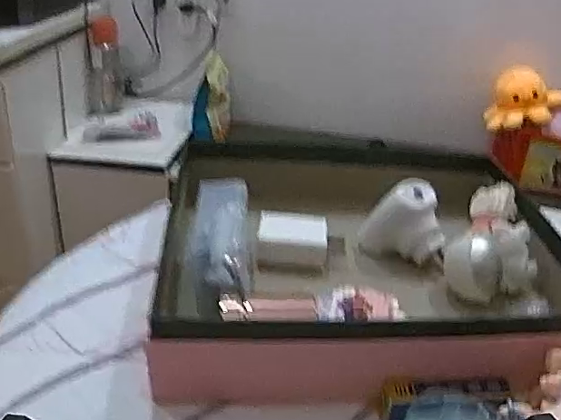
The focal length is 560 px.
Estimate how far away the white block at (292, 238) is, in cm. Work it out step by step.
Actual span ≈ 4.3 cm
Edge pixels: (291, 269), (294, 213)
Apparent span = √((294 − 291)² + (269 − 213)²) = 56 px
Distance = focal length × actual span / apparent span = 560 × 4.3 / 56 = 43.0 cm
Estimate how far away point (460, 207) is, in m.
0.496
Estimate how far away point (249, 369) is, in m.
0.290
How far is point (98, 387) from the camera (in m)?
0.299
